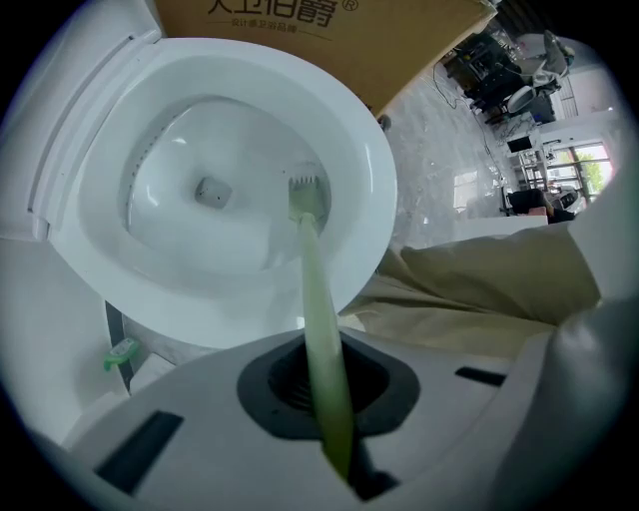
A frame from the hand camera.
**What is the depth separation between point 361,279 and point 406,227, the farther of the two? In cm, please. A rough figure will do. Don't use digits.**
Fifty-three centimetres

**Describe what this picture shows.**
A gripper holds a pale green brush inside a white toilet bowl, with a cardboard box behind it and a cluttered room in the background.

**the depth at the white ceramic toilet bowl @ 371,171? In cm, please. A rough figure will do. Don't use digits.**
Thirteen centimetres

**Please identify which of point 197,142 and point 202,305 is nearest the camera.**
Point 202,305

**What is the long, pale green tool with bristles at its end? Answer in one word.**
Brush

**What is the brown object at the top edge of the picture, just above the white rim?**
A cardboard box

